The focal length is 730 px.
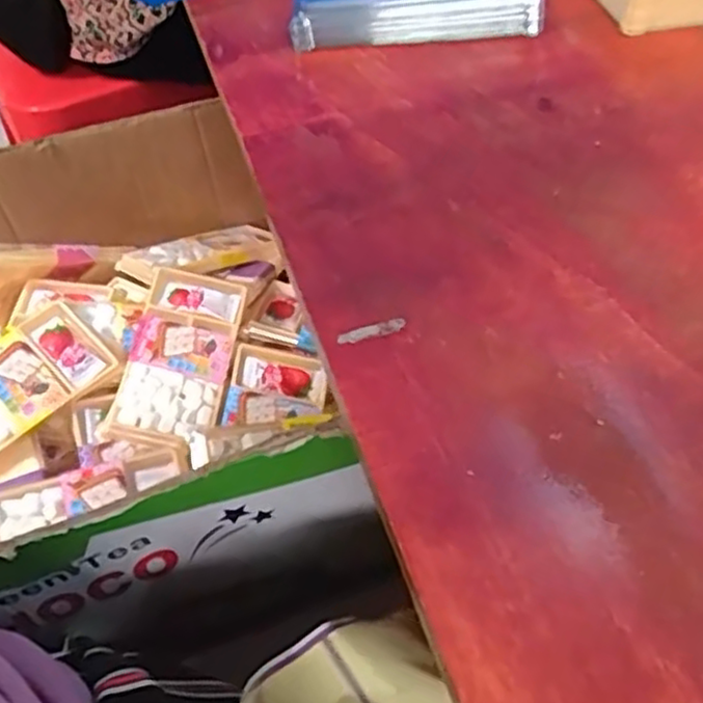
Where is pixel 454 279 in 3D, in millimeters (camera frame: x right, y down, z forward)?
(39, -27, 272)

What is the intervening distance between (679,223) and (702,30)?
0.193 metres

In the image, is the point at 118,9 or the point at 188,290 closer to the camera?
the point at 188,290

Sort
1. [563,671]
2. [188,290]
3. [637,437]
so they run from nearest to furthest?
[563,671]
[637,437]
[188,290]

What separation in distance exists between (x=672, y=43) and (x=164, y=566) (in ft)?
1.382

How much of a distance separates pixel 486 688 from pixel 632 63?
1.116 feet

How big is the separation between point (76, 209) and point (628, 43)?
1.505ft

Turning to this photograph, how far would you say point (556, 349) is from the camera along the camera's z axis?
0.248 m

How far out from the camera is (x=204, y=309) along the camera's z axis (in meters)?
0.544

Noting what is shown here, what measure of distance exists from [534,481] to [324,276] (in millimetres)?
110

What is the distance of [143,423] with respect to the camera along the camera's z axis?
0.505 meters

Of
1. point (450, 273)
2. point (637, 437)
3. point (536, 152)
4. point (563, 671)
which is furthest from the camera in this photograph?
point (536, 152)

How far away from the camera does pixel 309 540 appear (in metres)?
0.486

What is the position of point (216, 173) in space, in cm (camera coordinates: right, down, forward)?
(-12.2, -16.0, 65.4)

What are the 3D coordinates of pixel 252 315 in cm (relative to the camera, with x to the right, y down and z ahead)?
(-8.1, -3.0, 59.8)

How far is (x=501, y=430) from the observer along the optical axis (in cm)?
22.5

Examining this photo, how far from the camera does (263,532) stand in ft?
1.491

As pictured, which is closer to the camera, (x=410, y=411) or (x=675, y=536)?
(x=675, y=536)

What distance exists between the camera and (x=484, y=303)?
0.859 ft

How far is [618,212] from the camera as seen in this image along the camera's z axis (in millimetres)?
287

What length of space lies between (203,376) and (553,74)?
1.004ft

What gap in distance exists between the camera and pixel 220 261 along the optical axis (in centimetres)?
62.3
